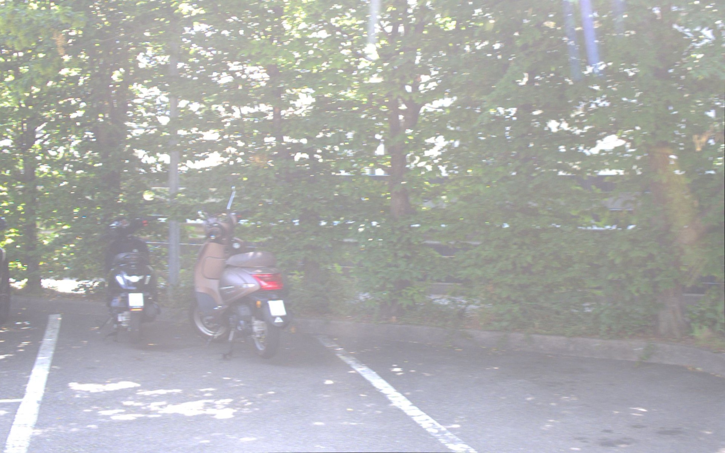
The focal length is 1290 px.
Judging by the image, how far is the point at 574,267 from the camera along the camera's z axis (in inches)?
442

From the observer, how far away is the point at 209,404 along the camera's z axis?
8696 millimetres

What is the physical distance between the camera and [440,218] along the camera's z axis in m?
11.5

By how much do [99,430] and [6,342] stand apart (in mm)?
4140

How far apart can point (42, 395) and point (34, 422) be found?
1130mm

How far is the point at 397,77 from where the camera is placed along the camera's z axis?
36.1 ft

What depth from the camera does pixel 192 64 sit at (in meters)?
13.9

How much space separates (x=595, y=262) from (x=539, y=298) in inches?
26.3

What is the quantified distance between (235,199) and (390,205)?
149cm

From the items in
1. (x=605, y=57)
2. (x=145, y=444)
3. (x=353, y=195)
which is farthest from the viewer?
(x=353, y=195)

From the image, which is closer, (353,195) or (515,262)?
(515,262)

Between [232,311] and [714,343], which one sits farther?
[232,311]

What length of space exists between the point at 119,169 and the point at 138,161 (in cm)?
68

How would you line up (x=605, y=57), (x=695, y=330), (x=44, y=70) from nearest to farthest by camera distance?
(x=605, y=57) < (x=695, y=330) < (x=44, y=70)

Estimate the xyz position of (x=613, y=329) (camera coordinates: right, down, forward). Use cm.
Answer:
(204, 86, 1043)

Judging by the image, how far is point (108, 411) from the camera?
8.49 metres

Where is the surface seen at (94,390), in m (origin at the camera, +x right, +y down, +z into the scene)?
(-1.87, 1.18, 9.12)

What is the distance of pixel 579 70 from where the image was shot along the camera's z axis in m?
10.3

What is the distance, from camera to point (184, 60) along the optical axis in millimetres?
13449

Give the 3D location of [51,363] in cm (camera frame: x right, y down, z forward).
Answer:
(-250, 114, 1048)

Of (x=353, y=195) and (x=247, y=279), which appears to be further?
(x=353, y=195)

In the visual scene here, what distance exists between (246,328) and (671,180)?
347 centimetres

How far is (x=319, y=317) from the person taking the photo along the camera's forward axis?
12218mm
